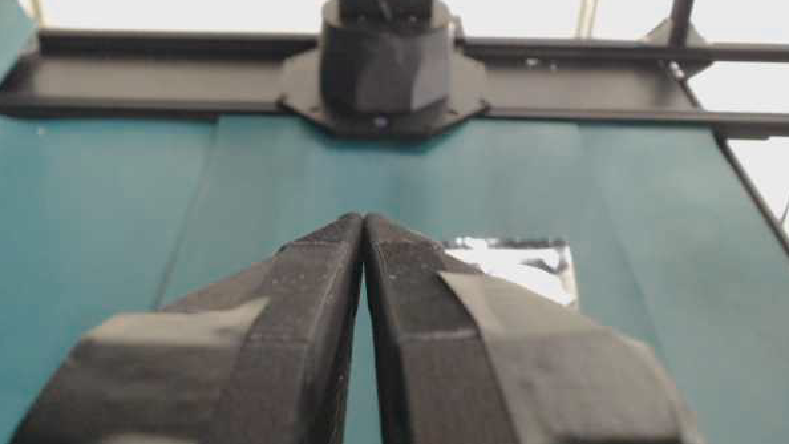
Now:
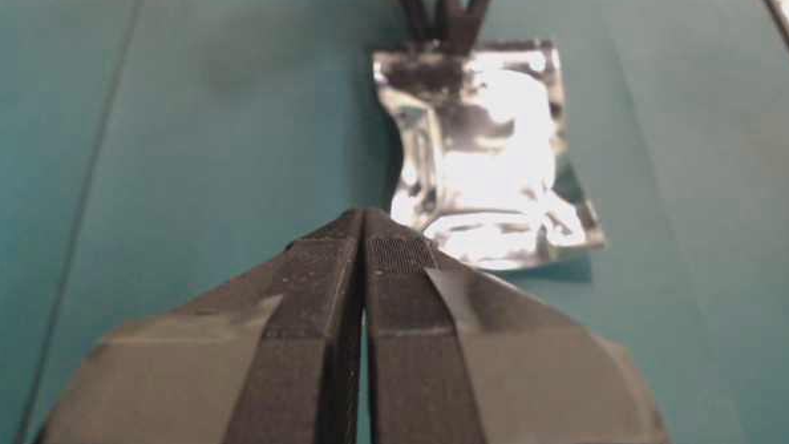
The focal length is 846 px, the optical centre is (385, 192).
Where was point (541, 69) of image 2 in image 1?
[555, 265]
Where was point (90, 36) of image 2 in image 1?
[148, 231]
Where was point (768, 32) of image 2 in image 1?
[763, 235]
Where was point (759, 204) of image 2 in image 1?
[764, 385]
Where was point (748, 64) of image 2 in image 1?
[746, 262]
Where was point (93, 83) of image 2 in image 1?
[148, 270]
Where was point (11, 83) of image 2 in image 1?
[74, 269]
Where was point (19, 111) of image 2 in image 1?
[79, 292]
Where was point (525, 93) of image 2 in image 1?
[541, 282]
